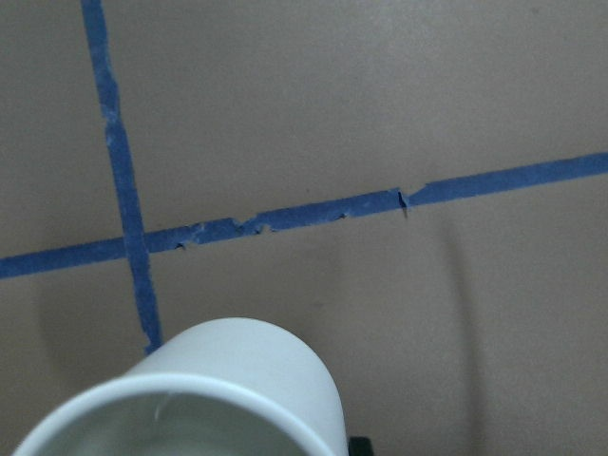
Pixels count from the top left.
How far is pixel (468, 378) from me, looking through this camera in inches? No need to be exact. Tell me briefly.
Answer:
It's 8 inches away.
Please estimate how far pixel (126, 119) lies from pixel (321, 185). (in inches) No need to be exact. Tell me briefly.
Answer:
The distance is about 4 inches.
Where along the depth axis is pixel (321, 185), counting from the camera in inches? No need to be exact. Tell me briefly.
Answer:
That's 8 inches.
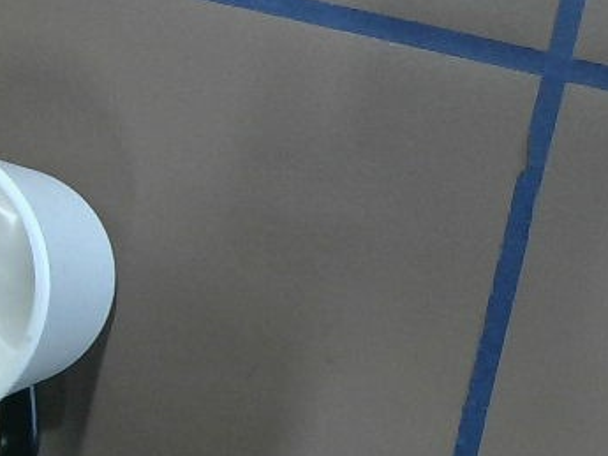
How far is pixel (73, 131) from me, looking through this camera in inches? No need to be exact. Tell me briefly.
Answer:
It's 14 inches away.
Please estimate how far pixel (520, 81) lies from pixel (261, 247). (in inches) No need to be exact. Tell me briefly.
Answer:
The distance is about 5 inches.
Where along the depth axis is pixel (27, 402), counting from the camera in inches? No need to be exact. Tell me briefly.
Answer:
That's 13 inches.
